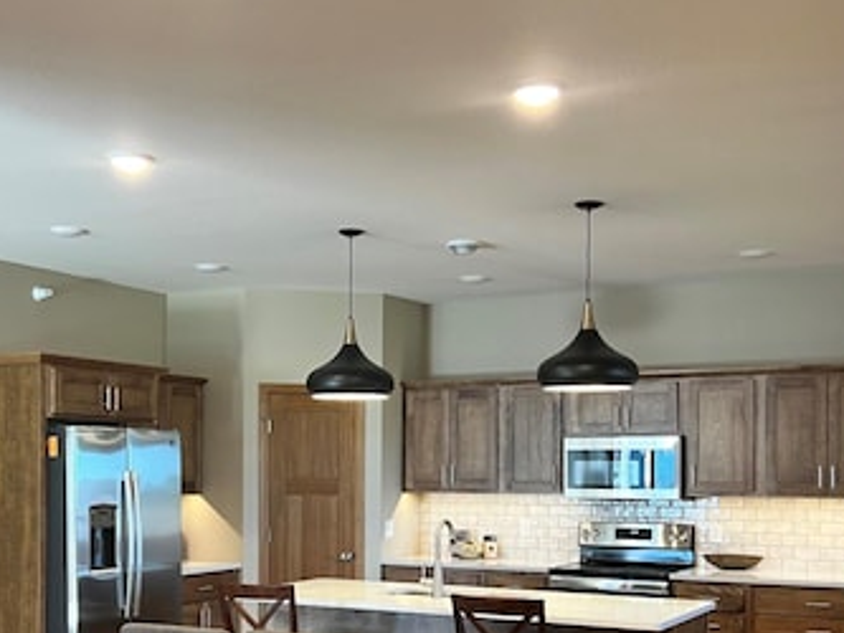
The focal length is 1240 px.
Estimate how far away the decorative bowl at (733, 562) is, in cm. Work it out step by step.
Endpoints: (704, 558), (763, 559)
Physical span ~ 35.6 cm
Span in pixels = sqrt((763 - 704)**2 + (559 - 558)**2) = 59 px
Distance from the camera = focal length * physical span / span in pixels = 1240 * 35.6 / 59 = 748.2 cm
